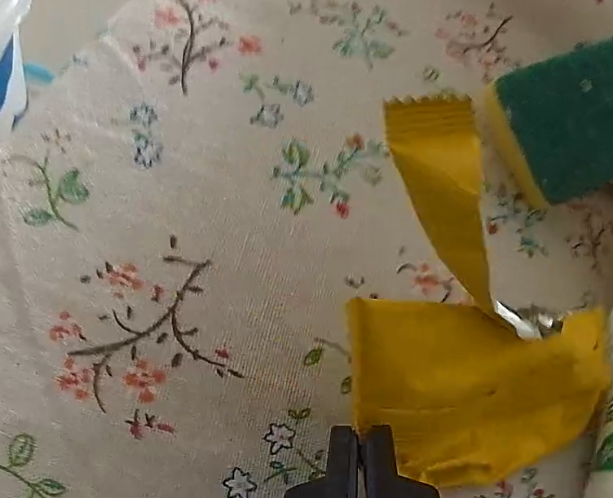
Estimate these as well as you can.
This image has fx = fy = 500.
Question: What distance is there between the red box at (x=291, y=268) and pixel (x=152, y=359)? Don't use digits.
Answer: not in the image

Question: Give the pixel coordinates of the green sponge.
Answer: (x=588, y=113)

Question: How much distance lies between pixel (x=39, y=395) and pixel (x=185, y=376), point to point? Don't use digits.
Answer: four centimetres

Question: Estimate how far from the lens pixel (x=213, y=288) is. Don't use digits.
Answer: sixteen centimetres

